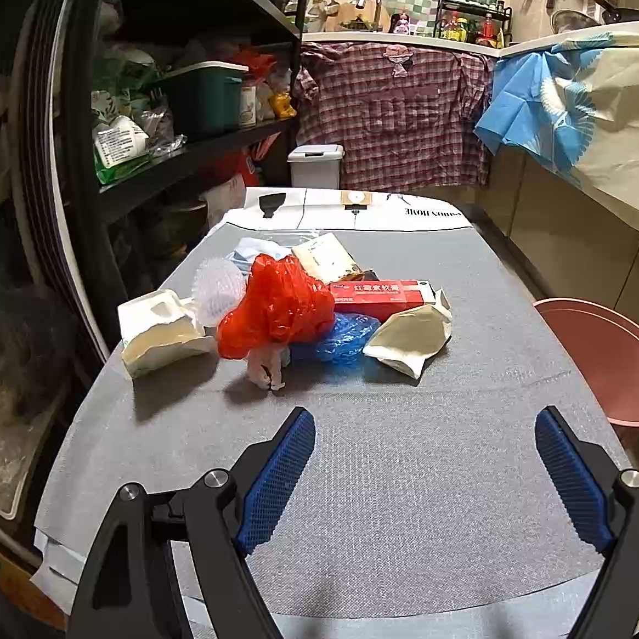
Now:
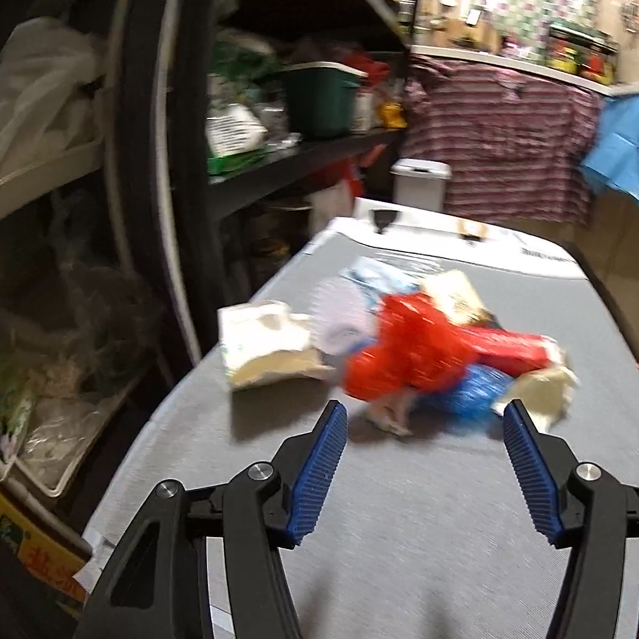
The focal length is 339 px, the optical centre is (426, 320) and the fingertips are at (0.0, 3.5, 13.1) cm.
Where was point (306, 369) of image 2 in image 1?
[187, 342]
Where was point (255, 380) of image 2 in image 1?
[147, 361]
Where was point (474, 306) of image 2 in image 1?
[346, 263]
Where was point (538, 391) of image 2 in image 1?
[411, 332]
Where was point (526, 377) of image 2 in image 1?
[395, 318]
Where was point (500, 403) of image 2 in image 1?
[371, 346]
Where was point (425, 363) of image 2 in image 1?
[281, 313]
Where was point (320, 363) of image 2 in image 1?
[201, 335]
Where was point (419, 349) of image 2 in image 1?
[274, 301]
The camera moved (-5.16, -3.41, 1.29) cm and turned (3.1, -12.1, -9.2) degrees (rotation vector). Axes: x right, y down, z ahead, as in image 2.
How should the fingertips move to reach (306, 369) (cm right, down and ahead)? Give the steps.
Same point in image 1: (187, 342)
Lens distortion: too large to triangulate
Estimated depth ~ 24.5 cm
Right of the camera ~ -9.2 cm
Down from the camera ~ 3.8 cm
Offset = (right, down, depth) - fingertips = (-9.2, 3.8, 24.5) - (0.0, 3.5, 13.1) = (-9.2, 0.3, 11.4) cm
Would the fingertips close on that exact spot? no
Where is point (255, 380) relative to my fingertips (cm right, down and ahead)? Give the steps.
Same point in image 1: (147, 361)
Lens distortion: too large to triangulate
Estimated depth ~ 21.6 cm
Right of the camera ~ -12.2 cm
Down from the camera ~ 4.2 cm
Offset = (right, down, depth) - fingertips = (-12.2, 4.2, 21.6) - (0.0, 3.5, 13.1) = (-12.2, 0.7, 8.5) cm
Would the fingertips close on that exact spot? no
